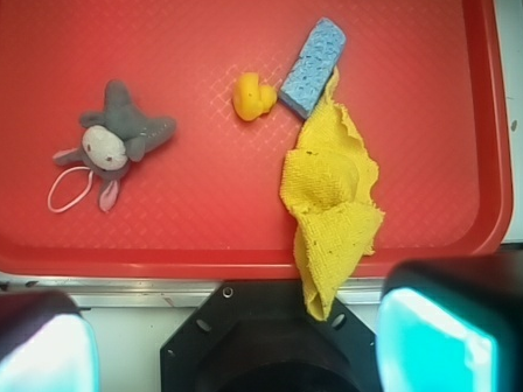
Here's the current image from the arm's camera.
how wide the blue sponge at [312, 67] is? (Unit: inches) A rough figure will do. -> 1
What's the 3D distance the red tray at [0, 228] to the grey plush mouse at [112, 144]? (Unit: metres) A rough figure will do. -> 0.12
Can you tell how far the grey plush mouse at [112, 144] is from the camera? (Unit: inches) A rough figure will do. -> 10
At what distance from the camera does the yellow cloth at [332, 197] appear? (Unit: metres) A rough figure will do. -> 0.25
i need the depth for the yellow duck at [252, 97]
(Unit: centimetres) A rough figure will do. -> 26
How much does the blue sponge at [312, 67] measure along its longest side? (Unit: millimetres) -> 69
